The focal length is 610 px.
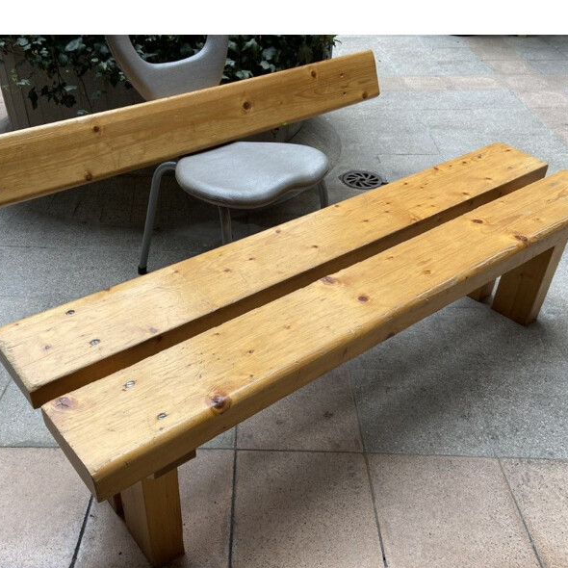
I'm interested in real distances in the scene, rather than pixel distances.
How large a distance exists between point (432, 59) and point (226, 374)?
5520mm

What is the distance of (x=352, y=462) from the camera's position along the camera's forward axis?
1868 millimetres

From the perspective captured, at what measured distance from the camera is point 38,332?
1408 mm

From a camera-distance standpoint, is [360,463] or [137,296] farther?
[360,463]

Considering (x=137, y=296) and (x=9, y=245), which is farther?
(x=9, y=245)

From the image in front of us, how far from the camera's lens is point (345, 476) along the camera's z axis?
5.97 ft

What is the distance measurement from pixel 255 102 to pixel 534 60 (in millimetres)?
4503

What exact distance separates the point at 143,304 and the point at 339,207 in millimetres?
822

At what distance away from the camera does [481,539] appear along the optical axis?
165cm

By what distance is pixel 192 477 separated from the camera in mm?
1792

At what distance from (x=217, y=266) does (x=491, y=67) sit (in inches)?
193

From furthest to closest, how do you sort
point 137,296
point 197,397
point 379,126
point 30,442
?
point 379,126
point 30,442
point 137,296
point 197,397

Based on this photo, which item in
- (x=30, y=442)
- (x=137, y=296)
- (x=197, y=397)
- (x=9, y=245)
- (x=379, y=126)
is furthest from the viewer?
(x=379, y=126)

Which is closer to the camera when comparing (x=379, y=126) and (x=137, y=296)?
(x=137, y=296)

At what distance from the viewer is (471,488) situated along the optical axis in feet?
5.87

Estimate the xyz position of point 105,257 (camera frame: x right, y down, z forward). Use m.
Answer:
(-0.84, -0.12, 2.87)

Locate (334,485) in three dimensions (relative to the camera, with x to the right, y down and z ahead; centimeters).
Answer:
(15, 60, 179)

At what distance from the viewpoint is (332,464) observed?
1856 millimetres

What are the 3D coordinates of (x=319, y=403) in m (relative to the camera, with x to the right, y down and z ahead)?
(0.12, 0.41, 2.08)

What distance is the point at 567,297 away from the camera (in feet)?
8.72

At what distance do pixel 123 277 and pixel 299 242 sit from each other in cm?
115

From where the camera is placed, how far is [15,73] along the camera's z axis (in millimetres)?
3236

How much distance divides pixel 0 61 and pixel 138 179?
3.00ft
